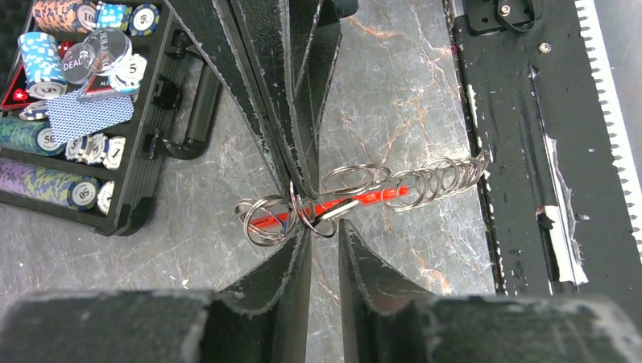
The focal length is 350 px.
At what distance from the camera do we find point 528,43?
13.52 inches

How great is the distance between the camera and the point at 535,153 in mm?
329

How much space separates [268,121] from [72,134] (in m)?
0.369

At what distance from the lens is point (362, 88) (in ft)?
1.259

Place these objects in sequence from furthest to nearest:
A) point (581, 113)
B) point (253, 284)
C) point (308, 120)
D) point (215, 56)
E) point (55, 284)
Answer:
point (55, 284), point (581, 113), point (308, 120), point (215, 56), point (253, 284)

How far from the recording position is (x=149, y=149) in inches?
14.89

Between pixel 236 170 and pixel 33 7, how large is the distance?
32.4 cm

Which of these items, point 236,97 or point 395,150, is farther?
point 395,150

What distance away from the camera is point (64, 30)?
43.0 centimetres

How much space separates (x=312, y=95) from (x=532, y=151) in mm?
280

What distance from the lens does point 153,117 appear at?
0.388 metres

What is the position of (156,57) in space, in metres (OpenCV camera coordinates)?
(-0.180, -0.136, 0.385)

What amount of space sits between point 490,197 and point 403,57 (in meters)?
0.174

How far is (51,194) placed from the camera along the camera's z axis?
1.246 feet

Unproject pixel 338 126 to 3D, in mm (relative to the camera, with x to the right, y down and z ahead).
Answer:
(20, -60, 384)

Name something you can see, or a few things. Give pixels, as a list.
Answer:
- red fob (391, 195)

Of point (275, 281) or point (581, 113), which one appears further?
point (581, 113)

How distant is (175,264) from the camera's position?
410mm
